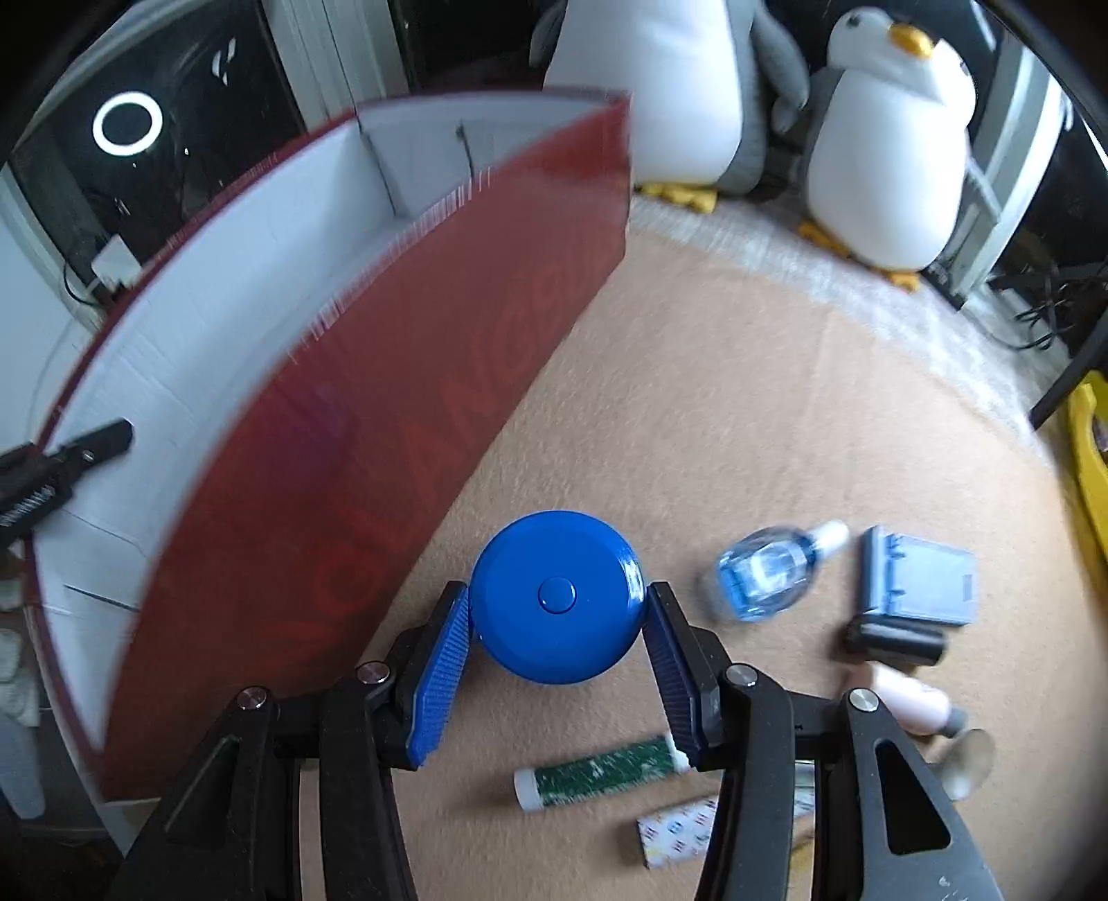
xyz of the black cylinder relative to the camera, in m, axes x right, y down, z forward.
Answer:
(0.127, 0.061, 0.119)
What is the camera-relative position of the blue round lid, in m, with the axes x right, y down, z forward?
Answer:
(0.000, 0.030, 0.112)
